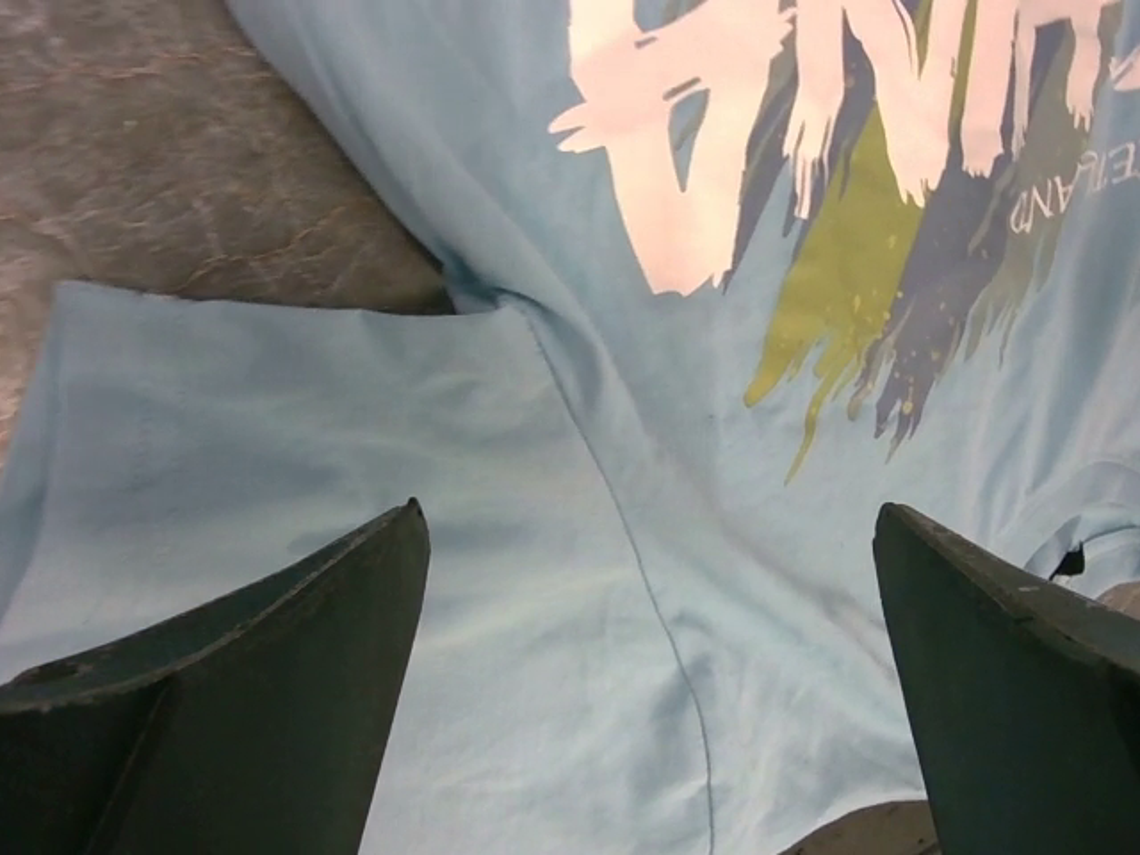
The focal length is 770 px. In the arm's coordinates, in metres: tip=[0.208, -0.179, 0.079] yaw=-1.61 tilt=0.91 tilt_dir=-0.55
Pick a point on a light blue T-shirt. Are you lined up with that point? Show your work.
Light blue T-shirt: at (871, 248)
Where the gripper would land if lowered vertically: (518, 474)
Error right in the image ≈ 0.131 m
Error up in the image ≈ 0.065 m
Image right, in the arm's axes = (cos(yaw), sin(yaw)) = (cos(-1.61), sin(-1.61)) = (-0.039, -0.999)
Image up, in the arm's axes = (-sin(yaw), cos(yaw)) = (0.999, -0.039)
Move = error right × image right + error up × image up = 0.131 × (-0.039, -0.999) + 0.065 × (0.999, -0.039) = (0.060, -0.133) m
New position = tip + move = (0.208, -0.179) + (0.060, -0.133) = (0.268, -0.312) m
Distance to move = √(0.060² + (-0.133)²) = 0.146 m
Lined up (within 0.02 m)? 0.146 ≥ 0.02, so no
